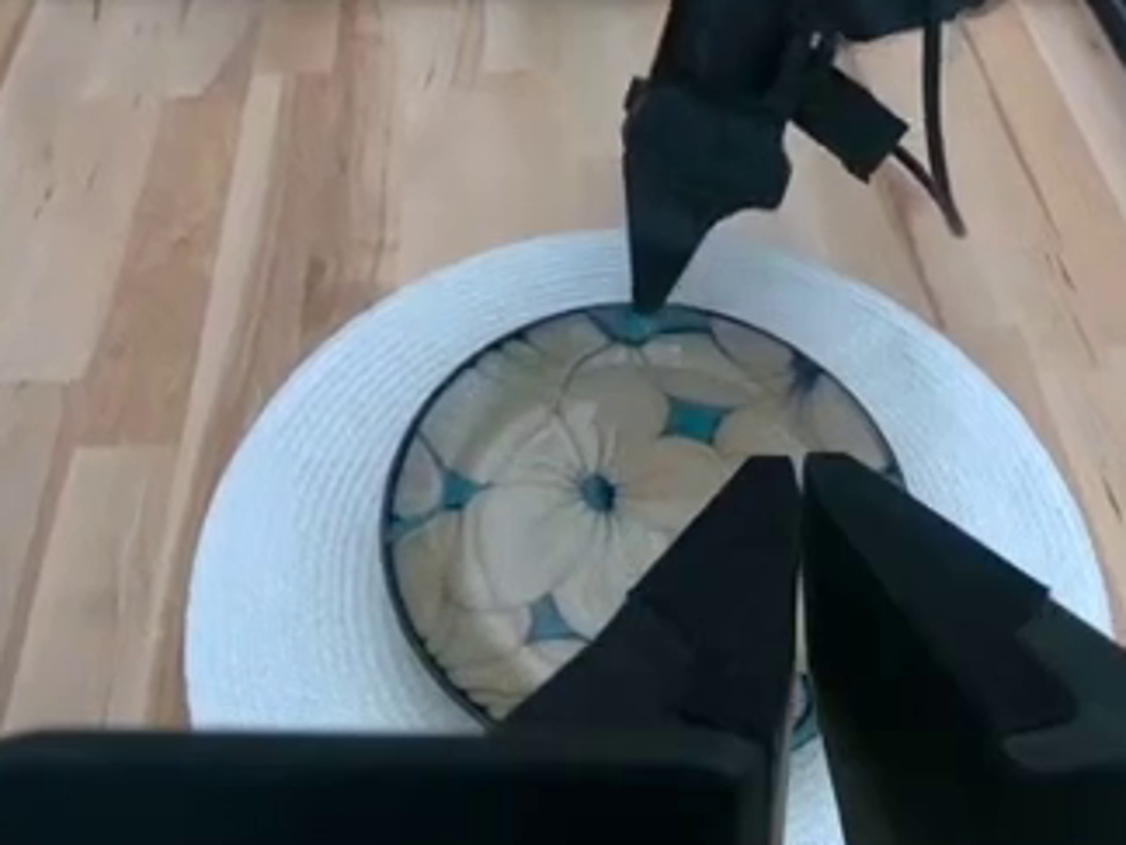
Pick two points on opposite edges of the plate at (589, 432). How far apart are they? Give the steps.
Real size ≈ 20.2 cm
Opposite edges: (394, 593), (793, 352)
Size in pixels = √((793 − 394)² + (593 − 352)²) = 466 px
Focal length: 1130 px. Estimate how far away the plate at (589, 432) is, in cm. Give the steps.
Depth = focal length × real size / size in pixels = 1130 × 20.2 / 466 = 49.0 cm
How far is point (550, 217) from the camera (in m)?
0.594
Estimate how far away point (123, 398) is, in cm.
49.7
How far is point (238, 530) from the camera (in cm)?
46.0
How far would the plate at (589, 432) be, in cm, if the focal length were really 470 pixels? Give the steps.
Depth = focal length × real size / size in pixels = 470 × 20.2 / 466 = 20.4 cm
